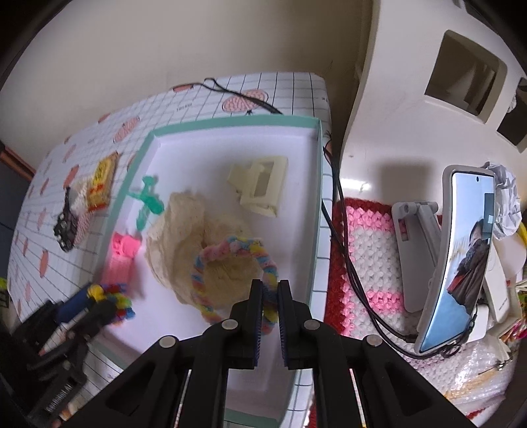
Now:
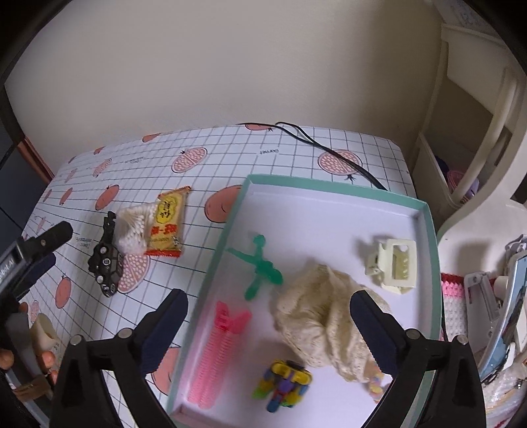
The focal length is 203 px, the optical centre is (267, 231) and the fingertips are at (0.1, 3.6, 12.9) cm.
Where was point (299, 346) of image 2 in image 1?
[153, 265]
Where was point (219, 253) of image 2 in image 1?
[121, 197]
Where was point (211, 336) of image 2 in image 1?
[108, 261]
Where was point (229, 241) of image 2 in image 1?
[131, 186]
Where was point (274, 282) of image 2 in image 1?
[156, 212]
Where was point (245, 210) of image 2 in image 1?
[149, 159]
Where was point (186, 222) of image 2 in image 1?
[114, 180]
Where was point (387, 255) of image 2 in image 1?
[251, 174]
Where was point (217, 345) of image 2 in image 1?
[111, 268]
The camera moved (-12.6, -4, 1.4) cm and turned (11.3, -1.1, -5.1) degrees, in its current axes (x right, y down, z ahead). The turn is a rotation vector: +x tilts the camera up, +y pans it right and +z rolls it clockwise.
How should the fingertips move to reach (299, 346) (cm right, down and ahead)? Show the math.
Same point in image 1: (153, 265)
Lens distortion: too large to triangulate
Depth ≈ 14.2 cm
Right of the camera ≈ 2.6 cm
Down from the camera ≈ 9.1 cm
From the fingertips = (right, down, depth) - fingertips = (2.6, 9.1, 14.2) - (0.1, 3.6, 12.9) = (2.5, 5.5, 1.3) cm
Between the fingers? no
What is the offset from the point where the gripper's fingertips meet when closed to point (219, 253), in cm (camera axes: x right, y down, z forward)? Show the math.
Same point in image 1: (121, 197)
Lens distortion: too large to triangulate
Depth ≈ 20.1 cm
Right of the camera = (x - centre x) · depth / focal length = (219 - 267) · 20.1 / 203 = -4.8 cm
Down from the camera = (y - centre y) · depth / focal length = (253 - 231) · 20.1 / 203 = 2.2 cm
From the fingertips = (right, down, depth) - fingertips = (-4.8, 2.2, 20.1) - (0.1, 3.6, 12.9) = (-4.9, -1.4, 7.2) cm
Between the fingers? no
